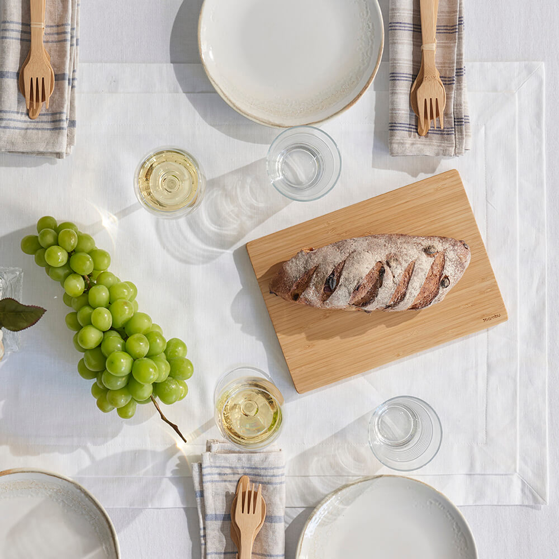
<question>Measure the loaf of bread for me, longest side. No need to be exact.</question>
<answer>About 0.25 m.</answer>
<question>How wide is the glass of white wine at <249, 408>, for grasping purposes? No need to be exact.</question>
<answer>About 0.09 m.</answer>
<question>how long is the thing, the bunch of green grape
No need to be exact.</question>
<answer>About 0.27 m.</answer>
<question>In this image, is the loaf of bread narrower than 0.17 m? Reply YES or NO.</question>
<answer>YES.</answer>
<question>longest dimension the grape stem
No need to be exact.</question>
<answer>About 0.07 m.</answer>
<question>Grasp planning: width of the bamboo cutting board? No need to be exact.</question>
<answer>About 0.21 m.</answer>
